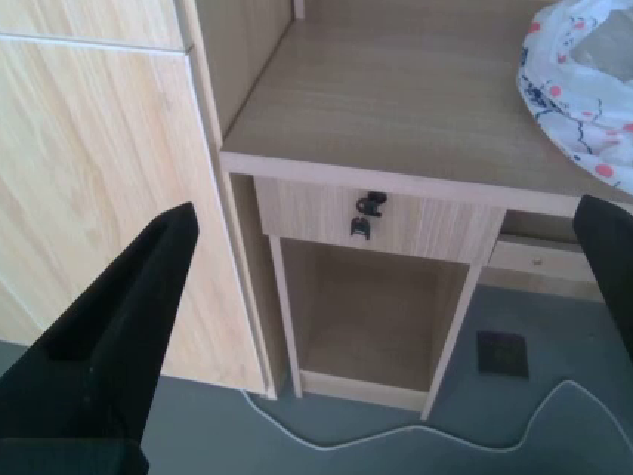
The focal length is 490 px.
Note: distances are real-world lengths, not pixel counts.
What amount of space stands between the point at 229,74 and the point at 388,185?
0.709 ft

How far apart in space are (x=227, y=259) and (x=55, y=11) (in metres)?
0.351

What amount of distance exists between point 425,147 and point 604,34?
0.289 meters

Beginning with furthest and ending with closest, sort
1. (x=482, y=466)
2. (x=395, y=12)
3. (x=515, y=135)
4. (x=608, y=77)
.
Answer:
(x=482, y=466), (x=395, y=12), (x=515, y=135), (x=608, y=77)

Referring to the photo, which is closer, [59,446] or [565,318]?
[59,446]

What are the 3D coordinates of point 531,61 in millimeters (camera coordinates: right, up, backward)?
(240, 196, -531)

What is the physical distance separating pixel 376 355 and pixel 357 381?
6.6 centimetres

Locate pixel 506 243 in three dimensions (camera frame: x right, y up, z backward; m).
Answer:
(0.229, -0.008, -0.575)

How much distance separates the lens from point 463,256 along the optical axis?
605mm

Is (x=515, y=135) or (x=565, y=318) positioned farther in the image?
(x=565, y=318)

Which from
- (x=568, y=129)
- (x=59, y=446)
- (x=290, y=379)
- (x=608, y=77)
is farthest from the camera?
(x=290, y=379)

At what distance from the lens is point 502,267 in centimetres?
60.5

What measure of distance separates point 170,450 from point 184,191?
2.109ft

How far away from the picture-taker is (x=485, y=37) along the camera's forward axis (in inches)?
27.26

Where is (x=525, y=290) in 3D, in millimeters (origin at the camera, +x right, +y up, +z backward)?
(527, -136, -1200)

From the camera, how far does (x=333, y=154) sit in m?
0.536

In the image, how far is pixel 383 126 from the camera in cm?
56.8

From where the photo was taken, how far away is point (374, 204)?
550 millimetres

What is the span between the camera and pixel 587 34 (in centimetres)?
57.8

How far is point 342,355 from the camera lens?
0.996 metres

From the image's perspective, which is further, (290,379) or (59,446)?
(290,379)

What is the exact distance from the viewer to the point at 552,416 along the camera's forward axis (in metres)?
1.020

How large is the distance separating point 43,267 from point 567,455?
1.051 metres
